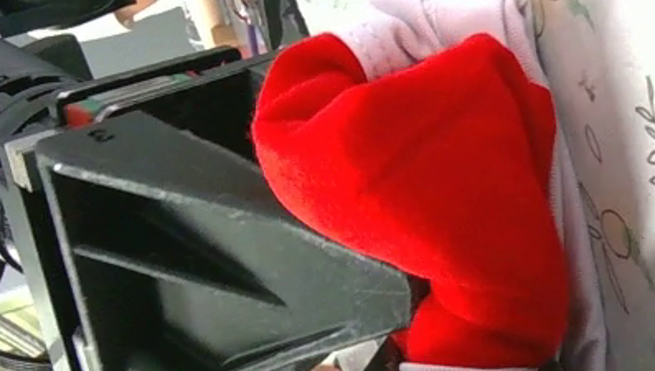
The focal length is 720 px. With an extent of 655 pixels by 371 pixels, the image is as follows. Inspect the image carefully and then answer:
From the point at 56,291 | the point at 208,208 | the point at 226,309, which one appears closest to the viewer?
the point at 208,208

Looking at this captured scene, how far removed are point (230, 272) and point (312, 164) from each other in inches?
1.88

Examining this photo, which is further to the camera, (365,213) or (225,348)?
(225,348)

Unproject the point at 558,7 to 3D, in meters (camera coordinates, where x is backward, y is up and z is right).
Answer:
(-0.106, 0.027, 0.035)

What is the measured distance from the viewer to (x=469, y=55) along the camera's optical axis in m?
0.110

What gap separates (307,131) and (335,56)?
20 millimetres

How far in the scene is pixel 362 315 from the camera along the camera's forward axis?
125mm

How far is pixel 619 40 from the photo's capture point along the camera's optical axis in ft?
0.302

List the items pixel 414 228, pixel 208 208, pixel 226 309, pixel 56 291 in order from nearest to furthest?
pixel 414 228, pixel 208 208, pixel 226 309, pixel 56 291

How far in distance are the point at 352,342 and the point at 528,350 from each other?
3.6cm

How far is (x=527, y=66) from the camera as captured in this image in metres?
0.117

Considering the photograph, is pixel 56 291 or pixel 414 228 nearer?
pixel 414 228

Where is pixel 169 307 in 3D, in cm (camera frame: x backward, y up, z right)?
(-16.9, -2.8, -3.5)

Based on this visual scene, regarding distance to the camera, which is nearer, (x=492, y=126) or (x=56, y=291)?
(x=492, y=126)

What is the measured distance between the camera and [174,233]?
154 millimetres

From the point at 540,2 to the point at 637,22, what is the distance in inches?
1.05

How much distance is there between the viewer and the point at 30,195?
167mm

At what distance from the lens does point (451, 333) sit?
0.347ft

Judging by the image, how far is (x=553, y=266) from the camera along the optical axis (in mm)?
106

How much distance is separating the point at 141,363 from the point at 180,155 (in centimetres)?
5.9

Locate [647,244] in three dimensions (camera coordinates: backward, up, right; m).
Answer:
(-0.098, -0.008, 0.047)

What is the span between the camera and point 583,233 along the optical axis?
11.7 cm

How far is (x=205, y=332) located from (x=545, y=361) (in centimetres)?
8.2
